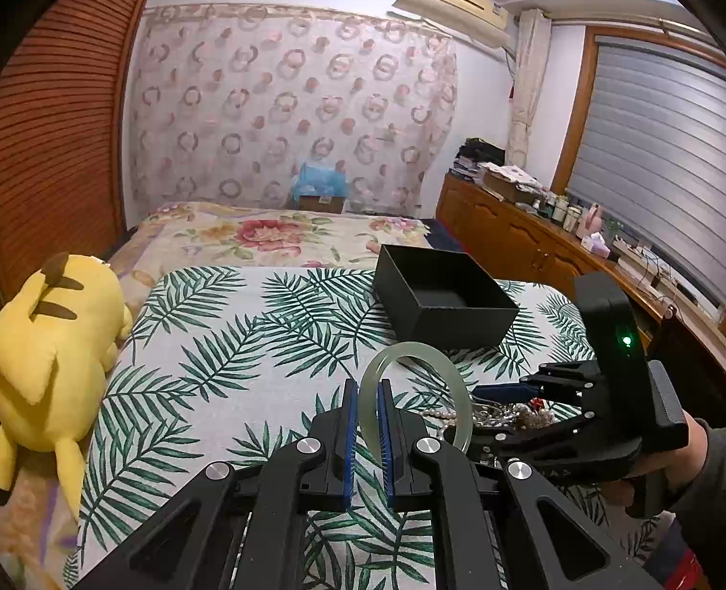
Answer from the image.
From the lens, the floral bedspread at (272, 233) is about 114 centimeters away.
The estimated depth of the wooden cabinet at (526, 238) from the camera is 149 centimeters.
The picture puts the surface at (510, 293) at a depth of 44 centimeters.
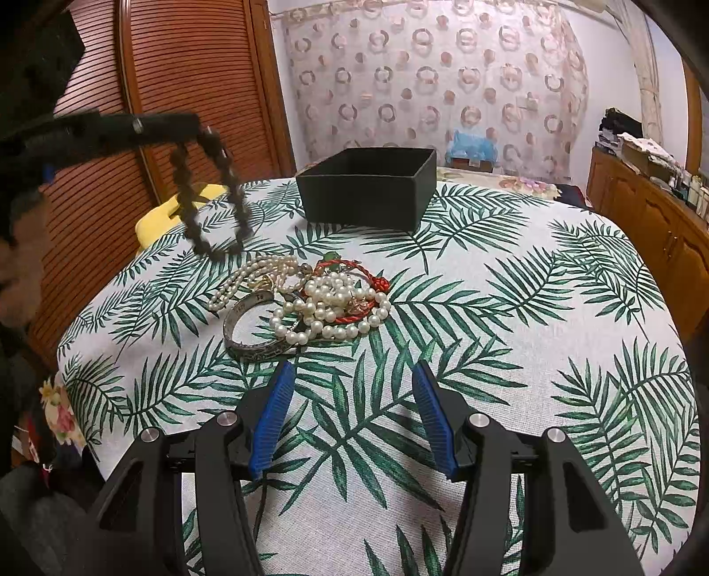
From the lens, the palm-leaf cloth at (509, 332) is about 15 centimeters away.
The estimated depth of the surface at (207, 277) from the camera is 25 centimeters.
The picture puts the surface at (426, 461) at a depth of 11 centimeters.
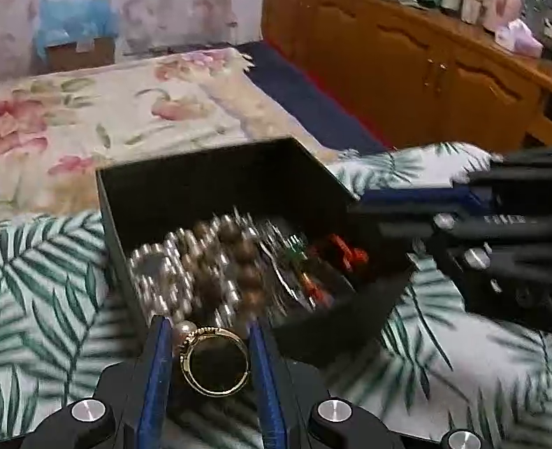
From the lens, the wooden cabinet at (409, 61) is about 146 centimeters away.
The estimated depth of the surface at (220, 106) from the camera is 106 centimeters.
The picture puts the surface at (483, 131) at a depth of 128 centimeters.
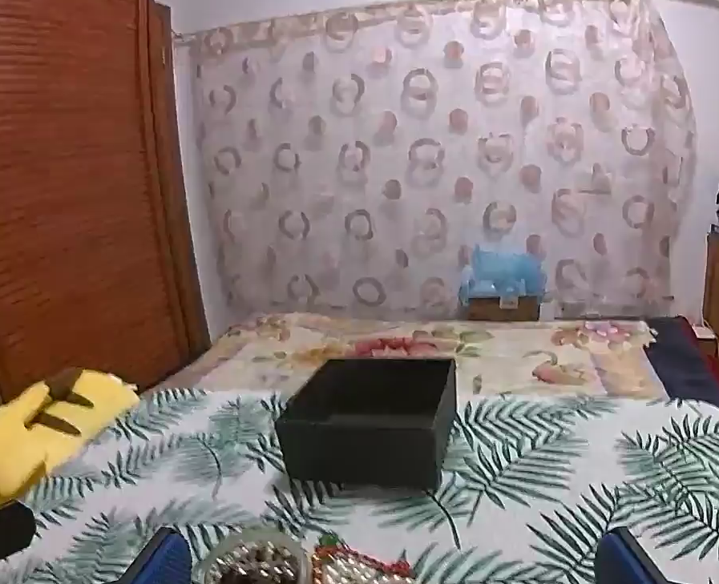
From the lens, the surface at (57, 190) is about 103 centimeters away.
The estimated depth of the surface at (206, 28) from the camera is 224 centimeters.
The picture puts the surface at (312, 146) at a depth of 226 centimeters.
